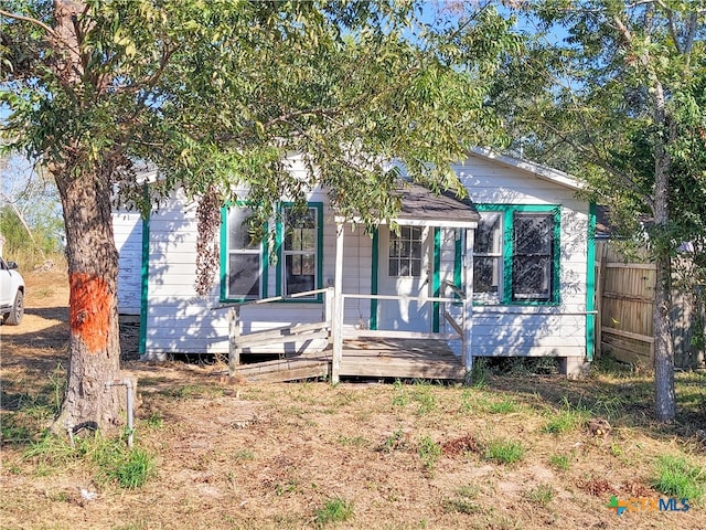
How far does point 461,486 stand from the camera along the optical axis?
5273 mm

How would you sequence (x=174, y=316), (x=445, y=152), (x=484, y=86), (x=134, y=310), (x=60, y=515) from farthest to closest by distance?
(x=134, y=310)
(x=174, y=316)
(x=484, y=86)
(x=445, y=152)
(x=60, y=515)

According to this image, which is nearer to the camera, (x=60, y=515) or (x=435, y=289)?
(x=60, y=515)

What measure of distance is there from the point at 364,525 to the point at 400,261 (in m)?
6.52

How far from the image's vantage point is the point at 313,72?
5.70 metres

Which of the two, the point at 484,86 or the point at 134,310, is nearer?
the point at 484,86

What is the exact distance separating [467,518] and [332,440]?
1.94 metres

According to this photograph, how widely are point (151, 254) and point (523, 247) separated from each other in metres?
5.90

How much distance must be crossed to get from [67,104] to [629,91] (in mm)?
6845

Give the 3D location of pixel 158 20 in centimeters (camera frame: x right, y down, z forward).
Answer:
(-117, -146, 399)

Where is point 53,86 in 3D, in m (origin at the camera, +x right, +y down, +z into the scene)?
(-2.11, -1.25, 4.69)

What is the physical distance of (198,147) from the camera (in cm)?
438

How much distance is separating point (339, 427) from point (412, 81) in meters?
3.54

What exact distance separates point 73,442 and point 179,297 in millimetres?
4814

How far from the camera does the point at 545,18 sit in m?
8.08

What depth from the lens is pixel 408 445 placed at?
20.2 feet

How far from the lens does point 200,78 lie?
4.41 meters

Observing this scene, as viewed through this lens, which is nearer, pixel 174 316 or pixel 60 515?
pixel 60 515

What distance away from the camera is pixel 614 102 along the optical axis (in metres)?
8.13

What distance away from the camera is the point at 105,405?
19.4 feet

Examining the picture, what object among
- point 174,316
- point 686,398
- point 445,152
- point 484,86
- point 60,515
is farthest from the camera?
point 174,316

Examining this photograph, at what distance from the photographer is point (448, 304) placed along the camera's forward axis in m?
10.7

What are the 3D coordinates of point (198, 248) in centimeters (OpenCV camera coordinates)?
(-235, -24, 1011)
